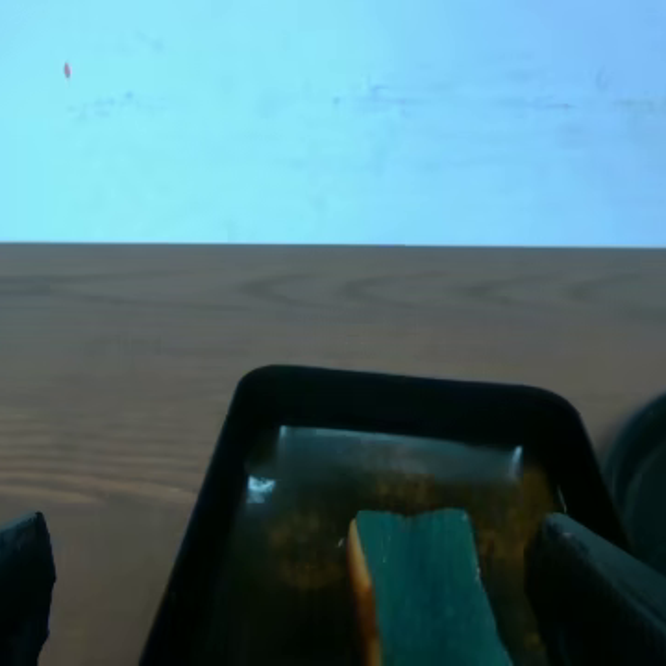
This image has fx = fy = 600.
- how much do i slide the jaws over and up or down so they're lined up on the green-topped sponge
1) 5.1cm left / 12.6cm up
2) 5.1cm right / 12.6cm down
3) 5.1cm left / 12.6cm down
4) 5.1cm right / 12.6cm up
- 2
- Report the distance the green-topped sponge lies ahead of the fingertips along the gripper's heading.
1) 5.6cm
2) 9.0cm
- 2
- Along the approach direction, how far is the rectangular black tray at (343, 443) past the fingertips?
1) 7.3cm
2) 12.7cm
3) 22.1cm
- 3
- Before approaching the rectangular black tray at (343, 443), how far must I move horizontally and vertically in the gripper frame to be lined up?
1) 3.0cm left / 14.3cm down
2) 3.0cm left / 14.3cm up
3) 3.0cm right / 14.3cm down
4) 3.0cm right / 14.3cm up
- 3
